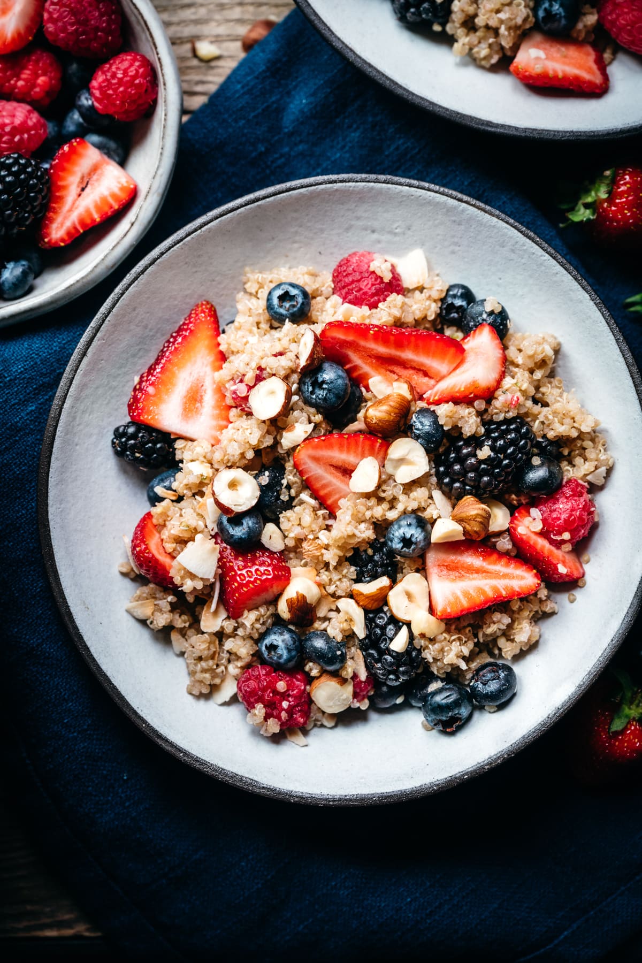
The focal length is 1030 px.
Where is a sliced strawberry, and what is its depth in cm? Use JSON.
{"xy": [185, 381], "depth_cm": 32.6}
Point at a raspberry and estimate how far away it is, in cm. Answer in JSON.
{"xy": [276, 694], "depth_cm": 31.5}
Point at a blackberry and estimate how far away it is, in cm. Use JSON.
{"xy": [489, 468], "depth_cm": 30.8}
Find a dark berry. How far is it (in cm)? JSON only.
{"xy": [143, 446], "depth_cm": 32.6}
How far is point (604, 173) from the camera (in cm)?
35.8
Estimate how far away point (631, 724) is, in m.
0.354
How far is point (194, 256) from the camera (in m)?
0.329
